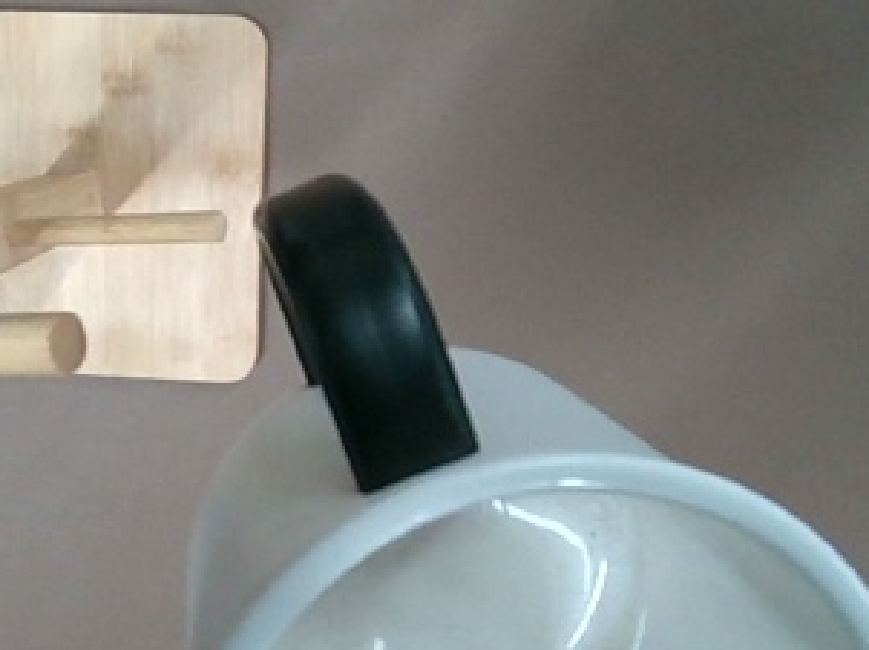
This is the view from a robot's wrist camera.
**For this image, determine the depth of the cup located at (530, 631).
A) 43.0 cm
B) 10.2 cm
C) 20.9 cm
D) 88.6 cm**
C

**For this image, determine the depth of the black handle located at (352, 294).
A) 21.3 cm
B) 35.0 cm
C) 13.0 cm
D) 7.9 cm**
C

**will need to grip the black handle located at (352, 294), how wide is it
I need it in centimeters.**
1.6 cm

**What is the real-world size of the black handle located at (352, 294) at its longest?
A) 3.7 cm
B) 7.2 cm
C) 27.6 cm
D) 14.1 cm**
A

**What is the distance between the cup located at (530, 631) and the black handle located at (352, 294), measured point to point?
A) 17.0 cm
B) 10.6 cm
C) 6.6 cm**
B

